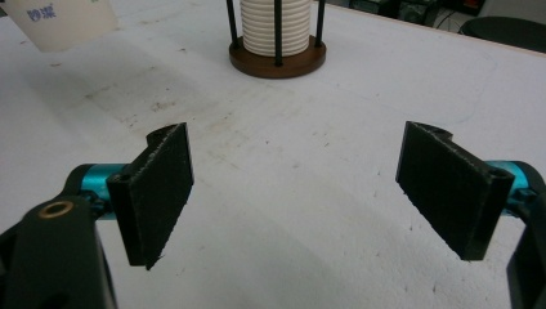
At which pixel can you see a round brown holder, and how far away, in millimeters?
[277, 65], 272 millimeters

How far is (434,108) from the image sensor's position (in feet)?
0.777

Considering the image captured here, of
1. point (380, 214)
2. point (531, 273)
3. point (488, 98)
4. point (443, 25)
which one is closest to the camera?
point (531, 273)

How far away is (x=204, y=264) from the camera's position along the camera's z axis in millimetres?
143

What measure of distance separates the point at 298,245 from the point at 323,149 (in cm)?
7.8

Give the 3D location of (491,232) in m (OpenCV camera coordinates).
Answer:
(0.058, 0.021, 0.074)

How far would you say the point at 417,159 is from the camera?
0.099 metres

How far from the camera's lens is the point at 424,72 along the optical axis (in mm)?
282

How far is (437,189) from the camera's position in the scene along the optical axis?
0.089 m

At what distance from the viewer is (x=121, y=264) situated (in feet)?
0.471

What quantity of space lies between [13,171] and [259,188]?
171mm

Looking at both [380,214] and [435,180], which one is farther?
[380,214]

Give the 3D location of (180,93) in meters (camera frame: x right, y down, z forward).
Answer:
(-0.085, -0.056, 0.259)

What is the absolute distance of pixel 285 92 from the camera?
0.259m

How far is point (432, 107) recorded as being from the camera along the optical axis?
23.8cm

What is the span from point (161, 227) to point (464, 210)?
8.7cm

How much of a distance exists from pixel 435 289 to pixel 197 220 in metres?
0.127

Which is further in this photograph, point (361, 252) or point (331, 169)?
point (331, 169)
